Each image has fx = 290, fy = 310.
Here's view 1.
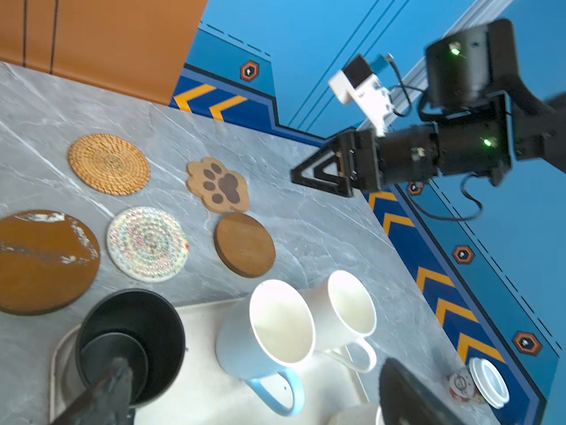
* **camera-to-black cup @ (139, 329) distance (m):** 0.28
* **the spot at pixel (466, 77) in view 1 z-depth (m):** 0.28
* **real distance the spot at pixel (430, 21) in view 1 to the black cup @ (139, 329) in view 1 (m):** 0.84
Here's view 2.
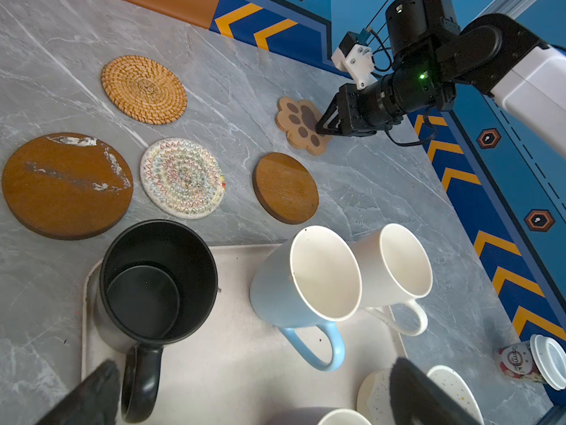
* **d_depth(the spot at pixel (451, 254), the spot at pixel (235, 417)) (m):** 0.35
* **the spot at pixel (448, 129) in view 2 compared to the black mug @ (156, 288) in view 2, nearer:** black mug @ (156, 288) in view 2
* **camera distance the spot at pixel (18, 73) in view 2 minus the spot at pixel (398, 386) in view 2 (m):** 0.20
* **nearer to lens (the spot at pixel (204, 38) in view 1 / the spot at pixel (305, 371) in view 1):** spot at pixel (305, 371) in view 1
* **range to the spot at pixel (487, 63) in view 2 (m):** 0.32
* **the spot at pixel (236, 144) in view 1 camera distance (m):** 0.63
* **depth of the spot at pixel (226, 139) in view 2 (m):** 0.42
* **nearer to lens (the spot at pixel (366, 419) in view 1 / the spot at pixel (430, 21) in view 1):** spot at pixel (366, 419) in view 1
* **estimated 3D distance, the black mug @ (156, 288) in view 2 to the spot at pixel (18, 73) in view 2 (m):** 0.27
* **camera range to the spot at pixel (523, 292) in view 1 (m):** 0.67
